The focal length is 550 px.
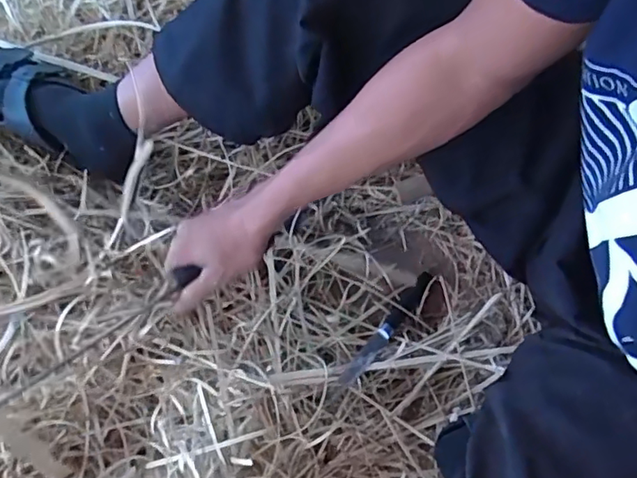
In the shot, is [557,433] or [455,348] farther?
[455,348]

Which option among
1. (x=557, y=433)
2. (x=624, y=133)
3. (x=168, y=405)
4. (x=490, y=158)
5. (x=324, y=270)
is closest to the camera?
(x=624, y=133)

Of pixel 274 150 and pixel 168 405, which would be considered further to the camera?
pixel 274 150

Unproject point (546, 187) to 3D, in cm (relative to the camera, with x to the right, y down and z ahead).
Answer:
(19.8, -4.5, 47.4)

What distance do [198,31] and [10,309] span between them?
0.376 m

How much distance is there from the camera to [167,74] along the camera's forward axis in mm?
577

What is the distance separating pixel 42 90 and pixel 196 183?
0.213m

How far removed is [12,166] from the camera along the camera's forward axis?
0.696m

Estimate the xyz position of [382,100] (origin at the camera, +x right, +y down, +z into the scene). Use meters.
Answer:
(0.051, -0.111, 0.439)

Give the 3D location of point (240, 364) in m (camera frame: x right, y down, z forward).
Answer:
(-0.090, 0.145, 0.629)

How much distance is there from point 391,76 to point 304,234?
326 mm

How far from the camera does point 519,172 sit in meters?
0.474

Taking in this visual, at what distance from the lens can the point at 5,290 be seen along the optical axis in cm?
65.3

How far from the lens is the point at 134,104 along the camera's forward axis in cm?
60.0

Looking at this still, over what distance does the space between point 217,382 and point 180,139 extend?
33.9cm

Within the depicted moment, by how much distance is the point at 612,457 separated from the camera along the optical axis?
35.1 cm

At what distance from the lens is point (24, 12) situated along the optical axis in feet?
2.477

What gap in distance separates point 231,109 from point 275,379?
0.314 m

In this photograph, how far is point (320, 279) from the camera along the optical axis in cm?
71.2

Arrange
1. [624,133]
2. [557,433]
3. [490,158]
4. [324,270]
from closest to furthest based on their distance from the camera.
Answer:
[624,133], [557,433], [490,158], [324,270]

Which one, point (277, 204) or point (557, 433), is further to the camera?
point (277, 204)

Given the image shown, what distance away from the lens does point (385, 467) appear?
640 millimetres

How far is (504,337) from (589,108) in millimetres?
430
